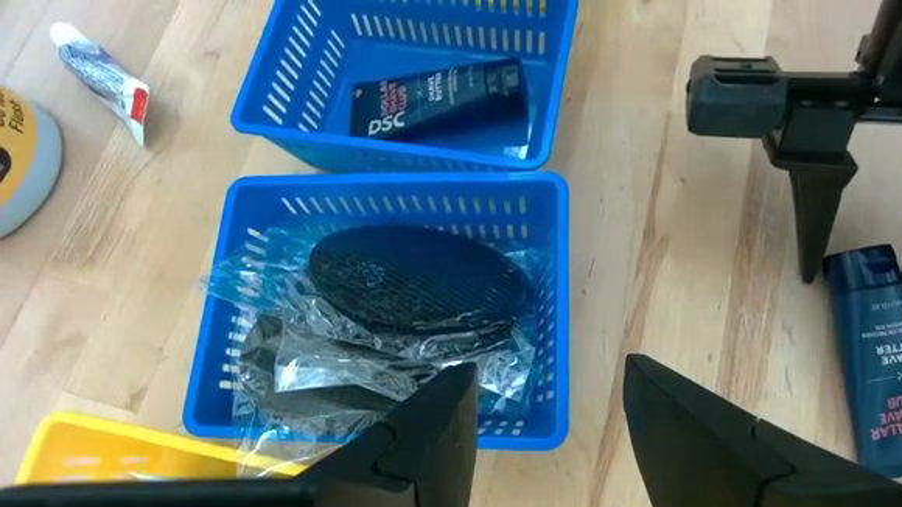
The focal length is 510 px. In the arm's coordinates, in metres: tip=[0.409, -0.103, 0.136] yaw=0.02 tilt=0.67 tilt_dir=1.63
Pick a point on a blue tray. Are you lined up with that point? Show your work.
Blue tray: at (389, 190)
Going straight down, the gripper lands at: (535, 409)
Error right in the picture ~ -0.063 m
Error up in the picture ~ 0.094 m
Picture right, in the arm's axes = (cos(yaw), sin(yaw)) = (cos(0.02), sin(0.02)) = (1.000, 0.020)
Picture up, in the arm's axes = (-sin(yaw), cos(yaw)) = (-0.020, 1.000)
Move = error right * picture right + error up * picture up = -0.063 * (1.000, 0.020) + 0.094 * (-0.020, 1.000) = (-0.065, 0.093) m
Target = tip + move = (0.409, -0.103) + (-0.065, 0.093) = (0.344, -0.010) m
Distance to move = sqrt((-0.065)**2 + 0.093**2) = 0.113 m
Lined up (within 0.02 m)? 0.113 >= 0.02, so no
